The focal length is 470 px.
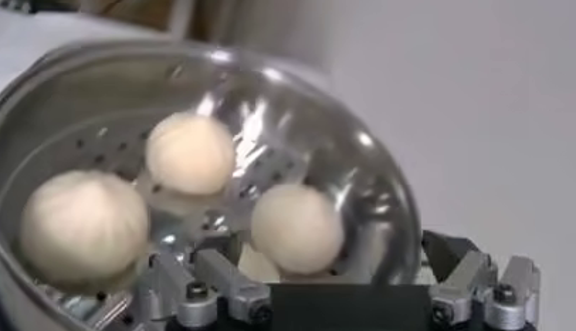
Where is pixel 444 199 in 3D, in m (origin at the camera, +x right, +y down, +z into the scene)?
(0.199, 0.043, 0.589)

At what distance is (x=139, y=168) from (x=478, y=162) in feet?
1.225

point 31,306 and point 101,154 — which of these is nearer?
point 31,306

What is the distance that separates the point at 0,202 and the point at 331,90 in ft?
2.094

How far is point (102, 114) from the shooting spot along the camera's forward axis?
41.7 cm

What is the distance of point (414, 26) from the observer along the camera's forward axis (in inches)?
25.65

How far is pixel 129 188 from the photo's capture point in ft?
1.062

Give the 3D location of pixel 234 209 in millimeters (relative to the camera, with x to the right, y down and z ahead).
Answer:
(-43, 36, 394)

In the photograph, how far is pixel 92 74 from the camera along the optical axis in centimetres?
37.8

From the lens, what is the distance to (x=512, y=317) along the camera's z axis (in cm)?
14.3

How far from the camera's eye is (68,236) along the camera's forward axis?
288mm

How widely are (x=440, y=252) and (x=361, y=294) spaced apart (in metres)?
0.057

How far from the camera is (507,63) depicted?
1.641ft

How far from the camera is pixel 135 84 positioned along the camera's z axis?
0.422 meters

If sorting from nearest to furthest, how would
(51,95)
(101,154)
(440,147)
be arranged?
(51,95), (101,154), (440,147)

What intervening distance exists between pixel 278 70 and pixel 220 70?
54 mm

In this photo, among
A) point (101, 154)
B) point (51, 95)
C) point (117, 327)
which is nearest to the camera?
point (117, 327)

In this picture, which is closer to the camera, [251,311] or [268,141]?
[251,311]

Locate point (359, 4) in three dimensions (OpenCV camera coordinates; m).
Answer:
(0.124, -0.276, 0.788)

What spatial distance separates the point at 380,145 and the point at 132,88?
0.226 m

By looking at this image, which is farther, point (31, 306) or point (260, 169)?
point (260, 169)

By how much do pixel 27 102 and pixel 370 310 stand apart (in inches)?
11.09

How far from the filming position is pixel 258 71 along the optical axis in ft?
1.444
